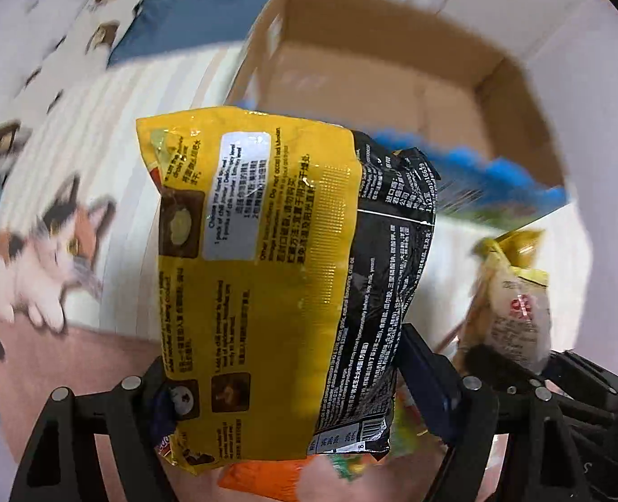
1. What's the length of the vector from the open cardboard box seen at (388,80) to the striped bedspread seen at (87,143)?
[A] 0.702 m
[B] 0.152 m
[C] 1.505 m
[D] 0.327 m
D
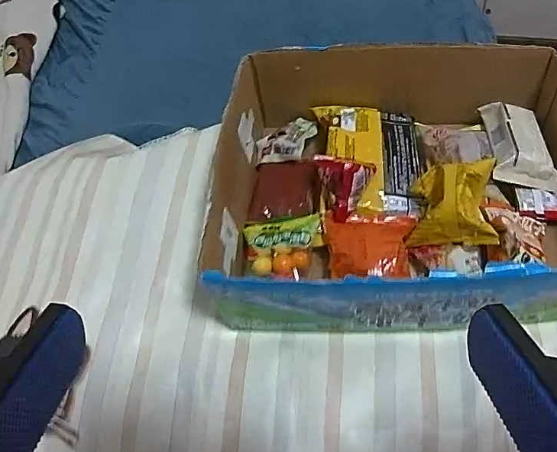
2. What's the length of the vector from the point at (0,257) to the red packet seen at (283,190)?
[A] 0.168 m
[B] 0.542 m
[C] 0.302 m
C
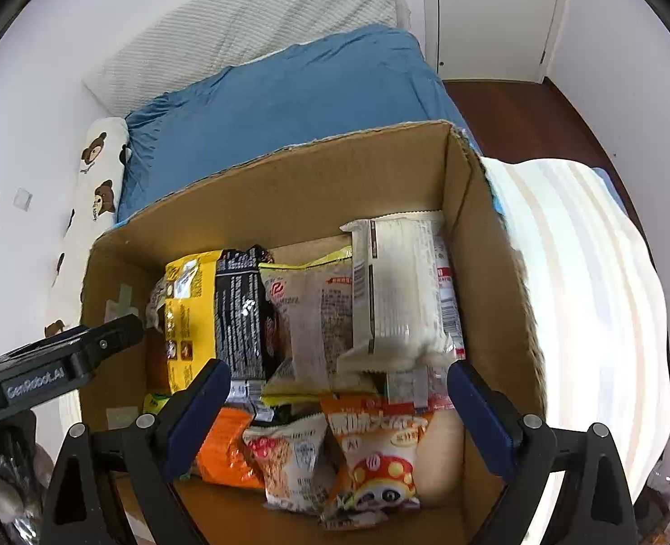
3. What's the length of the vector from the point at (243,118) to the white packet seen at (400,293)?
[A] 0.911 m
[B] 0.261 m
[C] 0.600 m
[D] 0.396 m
A
